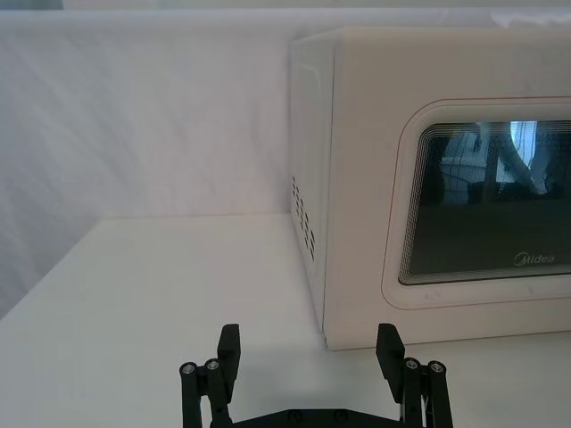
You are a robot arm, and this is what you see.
Q1. How far apart are the spot at pixel <452, 344> and the spot at pixel <83, 77> in real space, point to point? Roughly is fine. Use a full sentence.
A1. A string stretched from the spot at pixel <452, 344> to the spot at pixel <83, 77> would measure 53 cm.

Q2. please estimate depth for the spot at pixel <187, 289>
Roughly is fine. Use a full sentence.
A2. The depth of the spot at pixel <187, 289> is 39 cm.

Q3. Compute the depth of the spot at pixel <517, 216> in camera coordinates. Roughly is fine. Use a full sentence.
A3. The spot at pixel <517, 216> has a depth from the camera of 26 cm.

Q4. ok so the spot at pixel <408, 142> and the spot at pixel <452, 344>, which one is further away from the camera in this shot
Use a full sentence.
A4. Between the spot at pixel <408, 142> and the spot at pixel <452, 344>, the one lying at greater depth is the spot at pixel <452, 344>.

Q5. distance camera the spot at pixel <235, 282>
Roughly is fine. Use a full sentence.
A5. The picture puts the spot at pixel <235, 282> at a depth of 41 cm.

